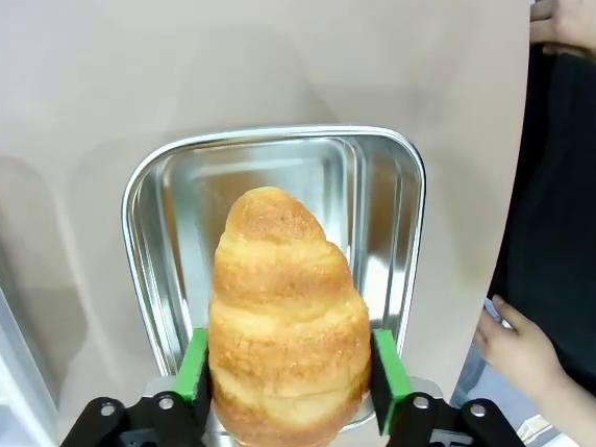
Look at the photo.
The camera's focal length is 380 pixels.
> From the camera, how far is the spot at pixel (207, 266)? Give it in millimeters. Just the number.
205
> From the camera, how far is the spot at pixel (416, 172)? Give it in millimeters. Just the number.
158
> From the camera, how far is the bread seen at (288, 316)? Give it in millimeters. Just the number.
109
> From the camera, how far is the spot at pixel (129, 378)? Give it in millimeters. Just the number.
221
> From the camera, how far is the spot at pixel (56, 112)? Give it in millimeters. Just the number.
154
